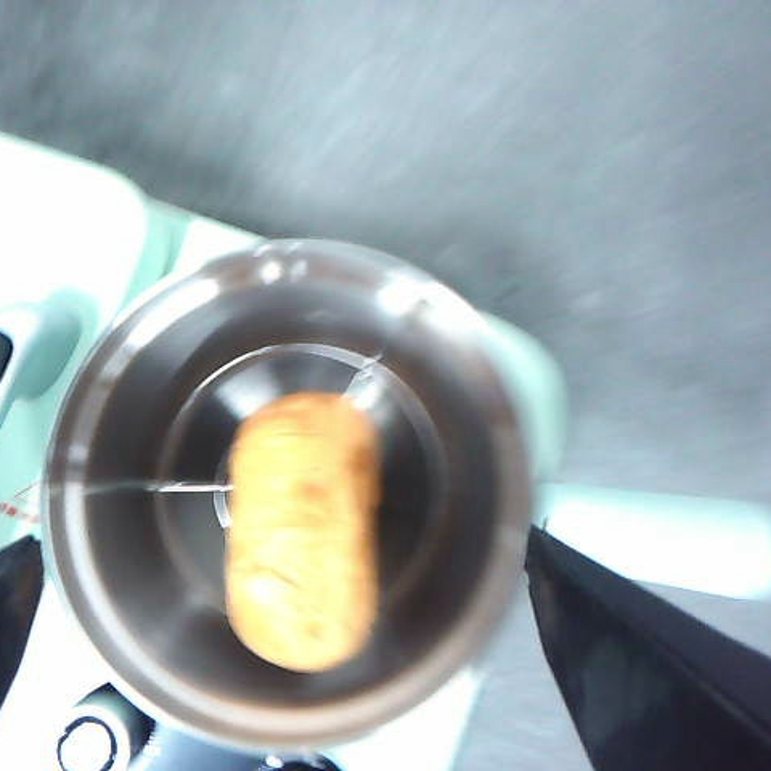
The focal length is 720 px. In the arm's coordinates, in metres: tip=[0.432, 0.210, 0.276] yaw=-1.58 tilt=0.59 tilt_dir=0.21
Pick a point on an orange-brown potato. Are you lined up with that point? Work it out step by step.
Orange-brown potato: pixel (302, 527)
Where the gripper would land: (331, 545)
Gap right in the picture ≈ -0.008 m
Gap up in the picture ≈ 0.006 m
Picture right, in the arm's axes = (cos(yaw), sin(yaw)) = (cos(-1.58), sin(-1.58)) = (-0.009, -1.000)
Picture up, in the arm's axes = (-sin(yaw), cos(yaw)) = (1.000, -0.009)
Move = gap right × picture right + gap up × picture up = -0.008 × (-0.009, -1.000) + 0.006 × (1.000, -0.009) = (0.006, 0.008) m
Goal = tip + move = (0.432, 0.210) + (0.006, 0.008) = (0.438, 0.218) m
Distance to move = √(0.006² + 0.008²) = 0.010 m
Lined up (within 0.02 m)? 0.010 < 0.02, so yes
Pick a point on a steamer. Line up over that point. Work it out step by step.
Steamer: pixel (288, 484)
Where the gripper would land: (331, 545)
Gap right in the picture ≈ -0.012 m
Gap up in the picture ≈ 0.019 m
Picture right, in the arm's axes = (cos(yaw), sin(yaw)) = (cos(-1.58), sin(-1.58)) = (-0.009, -1.000)
Picture up, in the arm's axes = (-sin(yaw), cos(yaw)) = (1.000, -0.009)
Move = gap right × picture right + gap up × picture up = -0.012 × (-0.009, -1.000) + 0.019 × (1.000, -0.009) = (0.019, 0.012) m
Goal = tip + move = (0.432, 0.210) + (0.019, 0.012) = (0.451, 0.222) m
Distance to move = √(0.019² + 0.012²) = 0.022 m
Already lined up (within 0.02 m)? 0.022 ≥ 0.02, so no
